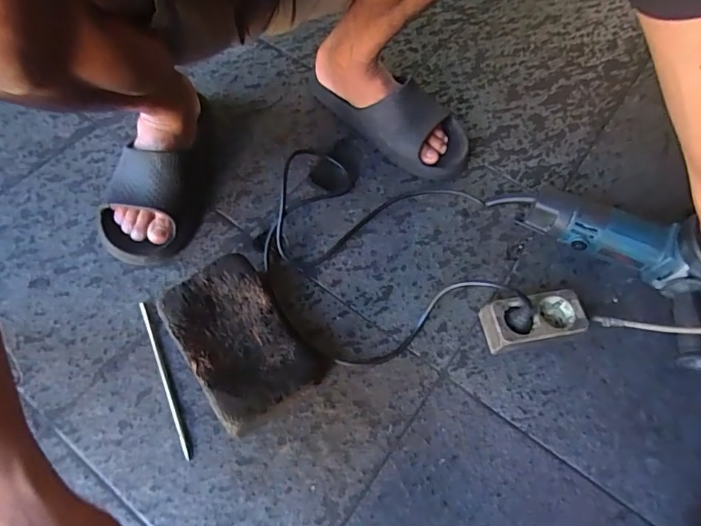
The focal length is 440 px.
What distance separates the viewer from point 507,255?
1.885 ft

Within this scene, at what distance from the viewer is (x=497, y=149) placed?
65.5 centimetres

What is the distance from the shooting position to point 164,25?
34.2cm

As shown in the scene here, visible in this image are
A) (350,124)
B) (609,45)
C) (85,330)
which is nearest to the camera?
(85,330)

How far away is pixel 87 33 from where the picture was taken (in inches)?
10.91

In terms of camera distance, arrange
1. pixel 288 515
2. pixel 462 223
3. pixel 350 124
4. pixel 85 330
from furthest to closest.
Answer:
1. pixel 350 124
2. pixel 462 223
3. pixel 85 330
4. pixel 288 515

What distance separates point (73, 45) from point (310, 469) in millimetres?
409

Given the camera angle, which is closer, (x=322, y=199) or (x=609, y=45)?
(x=322, y=199)

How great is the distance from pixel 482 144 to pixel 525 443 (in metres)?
0.415

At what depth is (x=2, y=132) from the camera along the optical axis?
629 mm

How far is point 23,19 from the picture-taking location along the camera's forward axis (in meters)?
0.234

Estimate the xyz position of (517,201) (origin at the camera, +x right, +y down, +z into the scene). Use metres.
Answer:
(0.216, -0.080, 0.570)

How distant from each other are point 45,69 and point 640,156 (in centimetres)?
72.9

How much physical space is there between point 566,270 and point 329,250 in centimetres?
30.5

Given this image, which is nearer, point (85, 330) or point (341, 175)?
point (85, 330)

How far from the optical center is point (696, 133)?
0.813 feet

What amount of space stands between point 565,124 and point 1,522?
30.09 inches

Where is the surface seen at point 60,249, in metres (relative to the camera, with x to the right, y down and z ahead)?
(-0.364, -0.017, 0.553)

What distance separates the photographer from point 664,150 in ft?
2.141

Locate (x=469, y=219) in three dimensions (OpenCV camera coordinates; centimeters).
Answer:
(16.1, -5.9, 59.5)

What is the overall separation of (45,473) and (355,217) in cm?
42.9

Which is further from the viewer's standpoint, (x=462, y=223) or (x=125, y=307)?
(x=462, y=223)

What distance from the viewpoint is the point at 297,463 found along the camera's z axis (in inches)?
17.76
